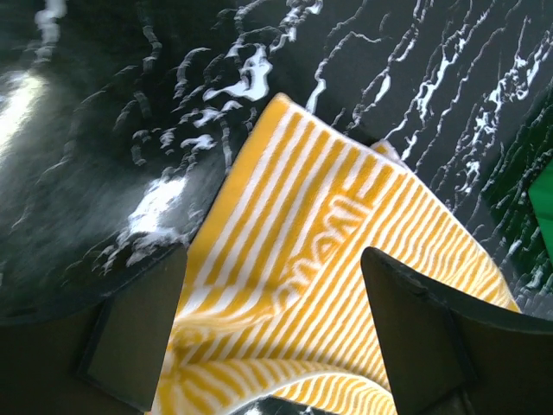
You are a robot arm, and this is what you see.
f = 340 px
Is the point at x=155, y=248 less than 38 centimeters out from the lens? Yes.
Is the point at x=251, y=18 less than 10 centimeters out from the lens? No.
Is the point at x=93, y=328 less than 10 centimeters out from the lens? Yes.
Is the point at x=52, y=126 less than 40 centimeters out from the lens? Yes.
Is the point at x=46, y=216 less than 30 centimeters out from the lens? Yes.
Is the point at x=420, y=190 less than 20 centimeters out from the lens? No.
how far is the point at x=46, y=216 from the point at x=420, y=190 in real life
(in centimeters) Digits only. 34.5
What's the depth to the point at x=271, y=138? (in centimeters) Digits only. 27.2
